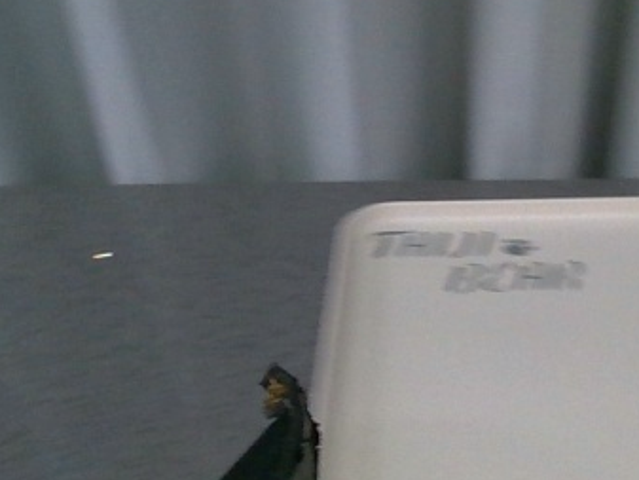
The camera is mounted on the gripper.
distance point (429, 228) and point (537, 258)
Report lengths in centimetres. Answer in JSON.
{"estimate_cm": 8.0}
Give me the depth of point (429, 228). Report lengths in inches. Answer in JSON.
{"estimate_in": 20.6}
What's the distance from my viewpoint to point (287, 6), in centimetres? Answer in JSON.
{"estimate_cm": 51.3}
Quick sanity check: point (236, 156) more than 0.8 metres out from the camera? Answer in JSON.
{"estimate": false}
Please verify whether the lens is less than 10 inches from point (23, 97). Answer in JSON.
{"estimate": false}
